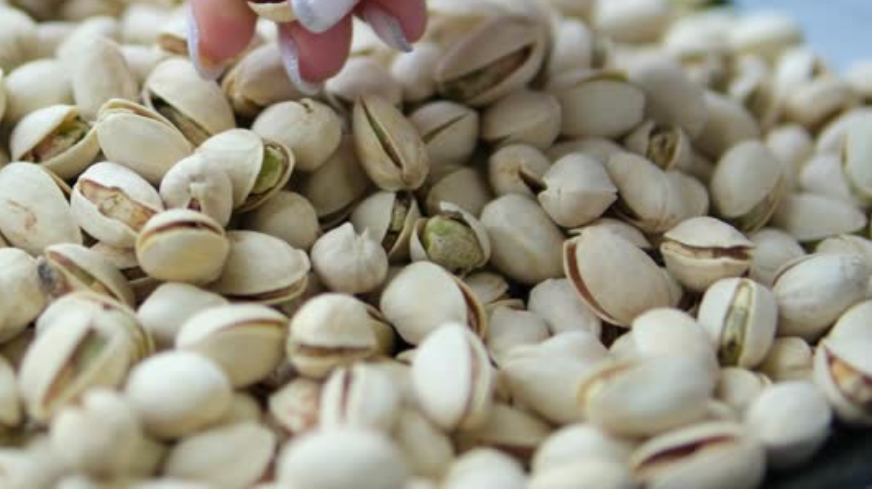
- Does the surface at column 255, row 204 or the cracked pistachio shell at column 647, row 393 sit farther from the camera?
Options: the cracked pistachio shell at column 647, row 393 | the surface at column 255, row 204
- the surface at column 255, row 204
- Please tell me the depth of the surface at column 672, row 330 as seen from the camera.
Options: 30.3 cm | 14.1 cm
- 30.3 cm
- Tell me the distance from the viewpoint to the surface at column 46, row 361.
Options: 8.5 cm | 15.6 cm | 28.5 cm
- 28.5 cm
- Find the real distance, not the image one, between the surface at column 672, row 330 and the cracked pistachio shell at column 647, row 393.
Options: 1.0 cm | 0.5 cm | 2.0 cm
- 2.0 cm
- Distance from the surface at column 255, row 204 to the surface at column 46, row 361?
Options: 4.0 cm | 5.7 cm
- 5.7 cm
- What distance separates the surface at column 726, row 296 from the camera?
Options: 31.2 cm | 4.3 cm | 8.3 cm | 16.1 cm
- 31.2 cm
